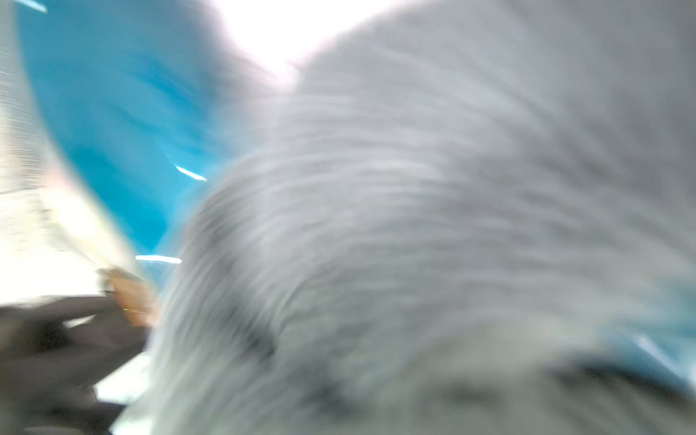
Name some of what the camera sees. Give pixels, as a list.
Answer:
- grey cloth [413,226]

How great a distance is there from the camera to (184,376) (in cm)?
6.8

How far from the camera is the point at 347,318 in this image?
77mm

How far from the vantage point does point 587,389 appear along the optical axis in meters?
0.065
